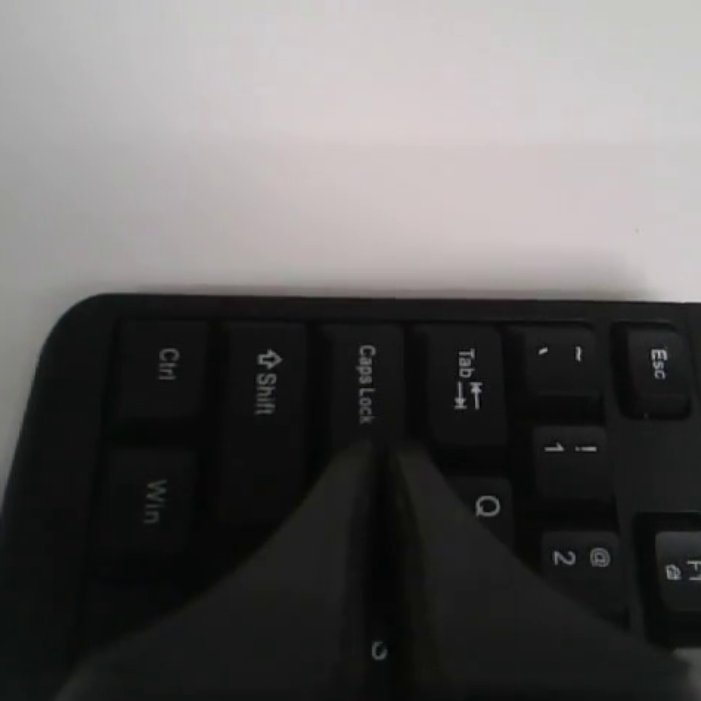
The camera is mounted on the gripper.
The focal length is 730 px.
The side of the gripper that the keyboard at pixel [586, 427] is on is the right.
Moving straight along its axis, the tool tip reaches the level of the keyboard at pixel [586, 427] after 20 mm.
